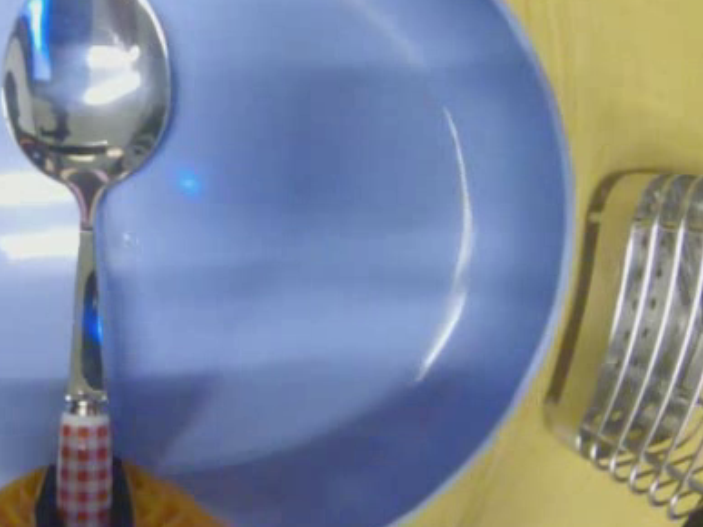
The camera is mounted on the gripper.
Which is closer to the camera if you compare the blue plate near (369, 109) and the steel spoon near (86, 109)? the steel spoon
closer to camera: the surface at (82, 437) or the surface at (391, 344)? the surface at (82, 437)
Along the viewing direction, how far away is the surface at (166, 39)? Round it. 12 centimetres
